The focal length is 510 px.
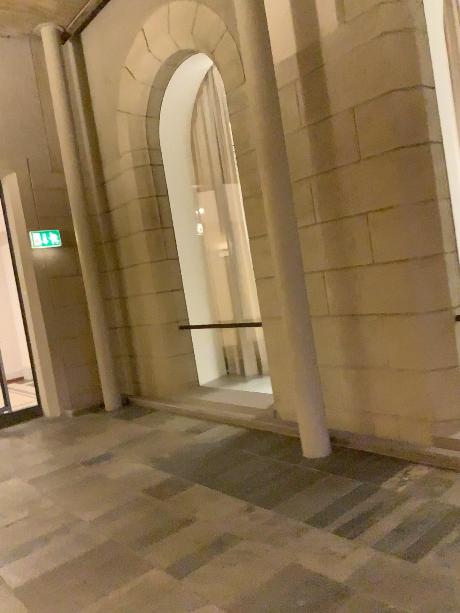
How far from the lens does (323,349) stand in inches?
172

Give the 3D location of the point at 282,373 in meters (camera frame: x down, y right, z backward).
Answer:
(0.69, 0.50, -4.74)

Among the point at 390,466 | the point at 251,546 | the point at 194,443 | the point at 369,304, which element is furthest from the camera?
the point at 194,443

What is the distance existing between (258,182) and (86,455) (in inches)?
115

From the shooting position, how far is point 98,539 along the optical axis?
3072 mm

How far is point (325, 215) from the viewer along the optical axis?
13.6 feet

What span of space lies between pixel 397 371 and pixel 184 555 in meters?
2.05

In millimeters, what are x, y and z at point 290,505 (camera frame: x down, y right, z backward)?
(1250, 371, -3105)

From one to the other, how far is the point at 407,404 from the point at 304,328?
0.98m

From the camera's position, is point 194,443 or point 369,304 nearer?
point 369,304

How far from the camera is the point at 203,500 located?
3.35 metres

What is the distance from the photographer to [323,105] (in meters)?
3.98

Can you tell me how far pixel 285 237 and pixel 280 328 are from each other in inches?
44.9

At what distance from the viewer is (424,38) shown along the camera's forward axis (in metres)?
3.51

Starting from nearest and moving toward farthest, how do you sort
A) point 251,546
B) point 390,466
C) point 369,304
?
point 251,546, point 390,466, point 369,304

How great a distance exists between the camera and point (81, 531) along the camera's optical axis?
320 cm

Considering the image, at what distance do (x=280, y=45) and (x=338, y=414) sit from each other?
308 centimetres

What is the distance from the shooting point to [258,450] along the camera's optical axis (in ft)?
13.6

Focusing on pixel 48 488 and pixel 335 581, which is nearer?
pixel 335 581

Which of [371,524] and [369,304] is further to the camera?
[369,304]

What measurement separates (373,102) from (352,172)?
505 millimetres

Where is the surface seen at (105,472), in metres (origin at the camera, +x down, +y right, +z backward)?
(1.41, -1.01, -4.19)

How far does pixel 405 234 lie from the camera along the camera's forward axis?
3646 mm
